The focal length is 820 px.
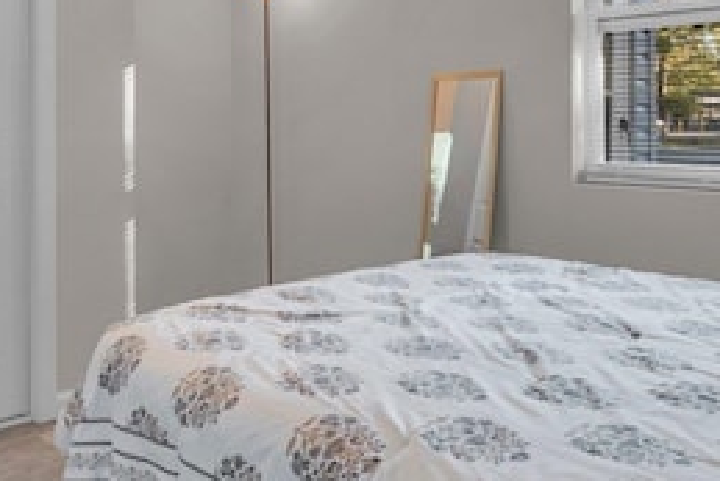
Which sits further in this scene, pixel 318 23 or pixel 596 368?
pixel 318 23

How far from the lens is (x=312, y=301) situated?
203 centimetres

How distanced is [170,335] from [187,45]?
2.95 meters

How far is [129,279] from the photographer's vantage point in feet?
11.8

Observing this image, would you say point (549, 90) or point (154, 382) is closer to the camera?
point (154, 382)

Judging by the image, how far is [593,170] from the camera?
121 inches

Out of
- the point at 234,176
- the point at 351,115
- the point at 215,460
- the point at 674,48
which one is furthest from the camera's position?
the point at 234,176

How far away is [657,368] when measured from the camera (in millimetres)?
1539

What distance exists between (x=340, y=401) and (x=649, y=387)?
1.71ft

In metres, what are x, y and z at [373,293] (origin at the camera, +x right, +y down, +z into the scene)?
(0.04, 0.12, 2.12)

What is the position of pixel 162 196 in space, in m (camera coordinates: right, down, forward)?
(-1.04, -0.25, 4.35)

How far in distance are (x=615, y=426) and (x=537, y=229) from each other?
199cm

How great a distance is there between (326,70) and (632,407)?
291 centimetres

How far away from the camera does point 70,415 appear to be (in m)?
1.80

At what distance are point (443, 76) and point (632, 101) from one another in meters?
0.80

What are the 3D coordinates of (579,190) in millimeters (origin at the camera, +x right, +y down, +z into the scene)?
(817, -198, 3058)

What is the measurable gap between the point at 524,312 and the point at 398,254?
181cm

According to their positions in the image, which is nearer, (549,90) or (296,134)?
(549,90)

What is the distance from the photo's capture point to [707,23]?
2.76 m

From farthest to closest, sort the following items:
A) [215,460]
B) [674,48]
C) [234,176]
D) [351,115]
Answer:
[234,176], [351,115], [674,48], [215,460]

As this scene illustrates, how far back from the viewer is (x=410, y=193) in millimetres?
3654

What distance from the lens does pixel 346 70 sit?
3.88 m

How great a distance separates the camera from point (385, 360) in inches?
62.5
